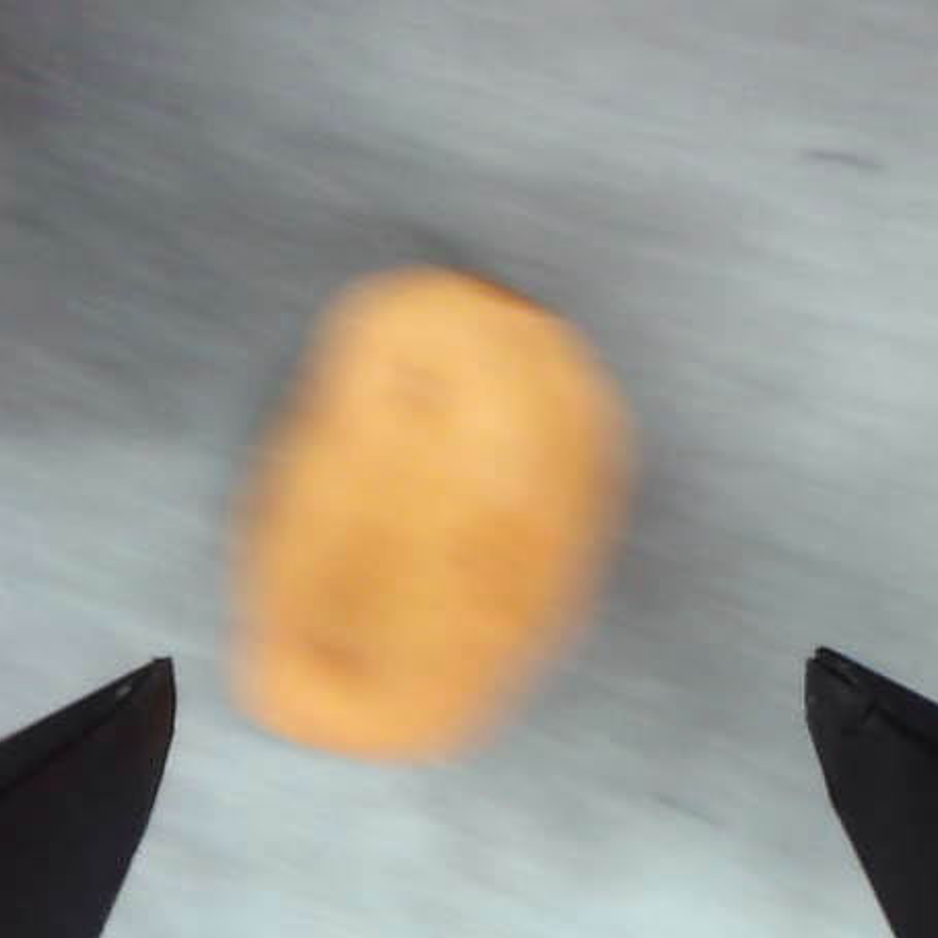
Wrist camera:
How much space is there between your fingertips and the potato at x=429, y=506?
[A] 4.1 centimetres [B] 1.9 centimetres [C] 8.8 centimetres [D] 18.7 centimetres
[A]
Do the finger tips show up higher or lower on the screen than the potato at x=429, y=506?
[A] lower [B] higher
[A]
